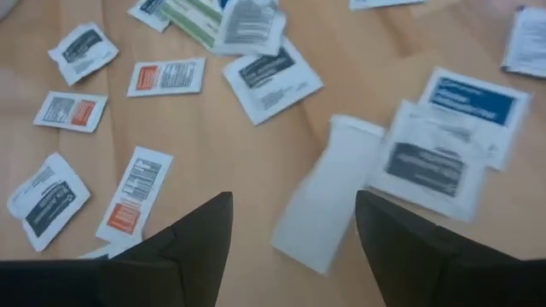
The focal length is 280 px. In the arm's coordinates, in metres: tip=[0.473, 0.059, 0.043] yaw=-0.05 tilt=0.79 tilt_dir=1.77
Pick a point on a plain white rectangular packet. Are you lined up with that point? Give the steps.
Plain white rectangular packet: at (327, 195)
Spot straight below the gripper: (310, 220)
Gap right in the picture ≈ 0.010 m
Gap up in the picture ≈ 0.013 m
Picture right, in the arm's axes = (cos(yaw), sin(yaw)) = (cos(-0.05), sin(-0.05)) = (0.999, -0.050)
Picture up, in the arm's axes = (-sin(yaw), cos(yaw)) = (0.050, 0.999)
Move = gap right · picture right + gap up · picture up = 0.010 · (0.999, -0.050) + 0.013 · (0.050, 0.999) = (0.011, 0.012) m
Target = tip + move = (0.473, 0.059) + (0.011, 0.012) = (0.484, 0.071) m
Length of the move = √(0.011² + 0.012²) = 0.016 m
Lined up (within 0.02 m)? 0.016 < 0.02, so yes
